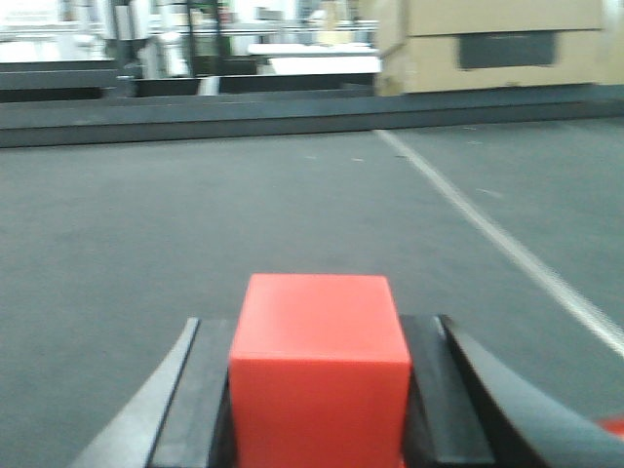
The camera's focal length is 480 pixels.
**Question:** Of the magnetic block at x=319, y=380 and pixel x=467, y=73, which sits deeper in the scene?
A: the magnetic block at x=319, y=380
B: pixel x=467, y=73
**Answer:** B

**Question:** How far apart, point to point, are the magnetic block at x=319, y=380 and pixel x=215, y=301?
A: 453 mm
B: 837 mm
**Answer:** A

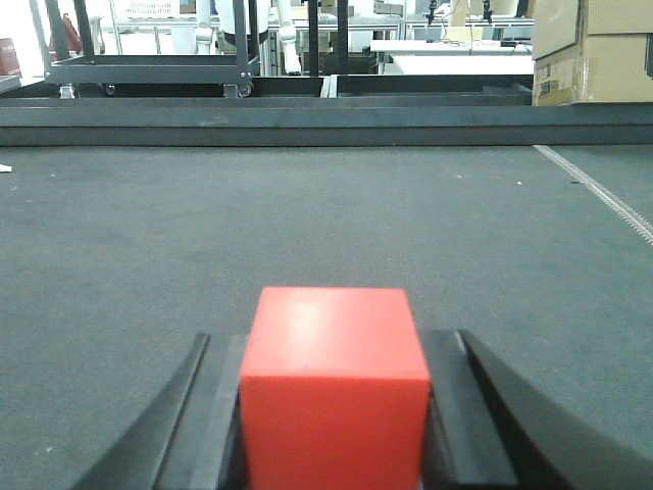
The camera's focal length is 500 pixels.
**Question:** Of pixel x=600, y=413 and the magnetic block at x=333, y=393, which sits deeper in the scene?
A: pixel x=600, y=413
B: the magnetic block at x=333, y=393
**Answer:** A

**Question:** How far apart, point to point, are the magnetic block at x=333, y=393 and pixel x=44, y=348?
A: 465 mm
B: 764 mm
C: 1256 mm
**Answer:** A

